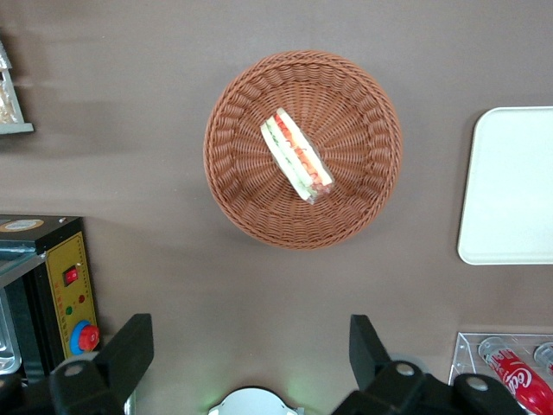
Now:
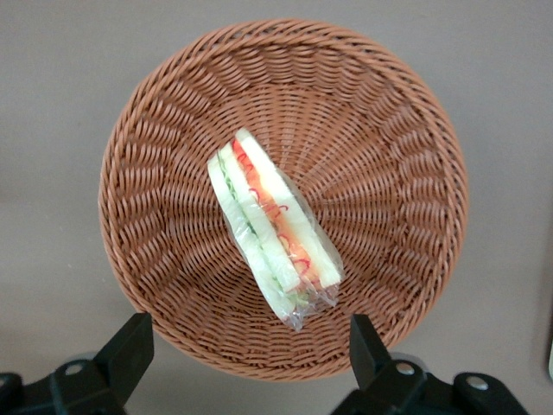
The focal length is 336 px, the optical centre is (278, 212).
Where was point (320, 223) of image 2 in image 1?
[323, 161]
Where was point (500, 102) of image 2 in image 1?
[428, 90]
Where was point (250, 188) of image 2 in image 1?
[286, 140]
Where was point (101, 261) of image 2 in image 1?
[194, 187]
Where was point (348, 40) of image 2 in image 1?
[338, 61]
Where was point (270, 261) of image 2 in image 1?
[299, 174]
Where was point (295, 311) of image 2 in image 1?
[310, 197]
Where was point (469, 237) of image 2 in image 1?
[411, 170]
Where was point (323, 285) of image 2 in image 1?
[324, 184]
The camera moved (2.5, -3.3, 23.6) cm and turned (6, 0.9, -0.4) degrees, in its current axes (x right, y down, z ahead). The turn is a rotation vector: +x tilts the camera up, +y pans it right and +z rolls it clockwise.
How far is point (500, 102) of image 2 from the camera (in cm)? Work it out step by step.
In image 1: (428, 90)
Lens distortion: small
Corrected for the turn = (428, 90) rotated by (-6, -0.9, 0.4) degrees = (418, 130)
Parallax in x = 418 - 500 = -82 px
Pixels from centre = 418 - 278 = 140 px
Depth = (focal length * move right - pixels from centre * move ahead) / parallax = (336 * 2.5 - 140 * 23.6) / (-82) = (840 - 3304) / (-82) = -2464 / (-82) = 30.0 cm
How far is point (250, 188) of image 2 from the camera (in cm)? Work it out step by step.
In image 1: (286, 140)
Lens distortion: small
Corrected for the turn = (286, 140) rotated by (-6, -0.9, 0.4) degrees = (281, 176)
Parallax in x = 281 - 250 = 31 px
Pixels from centre = 281 - 278 = 3 px
Depth = (focal length * move right - pixels from centre * move ahead) / parallax = (336 * 2.5 - 3 * 23.6) / 31 = (840 - 70.8) / 31 = 769.2 / 31 = 24.8 cm
